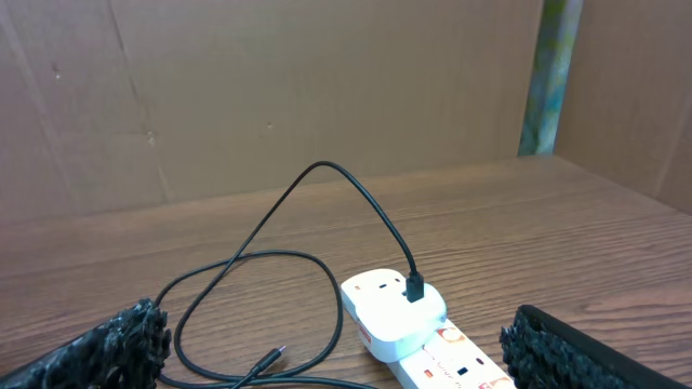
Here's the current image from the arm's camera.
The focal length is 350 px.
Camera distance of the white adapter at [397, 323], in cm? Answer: 25.8 cm
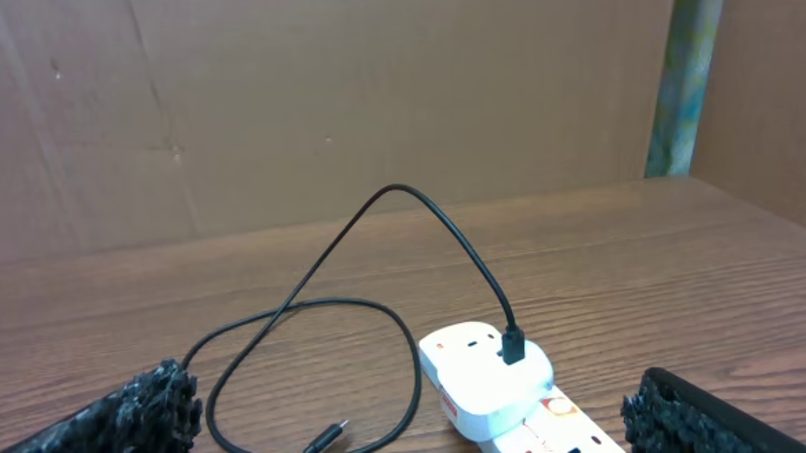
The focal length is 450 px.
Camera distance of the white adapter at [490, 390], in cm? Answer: 25.8 cm
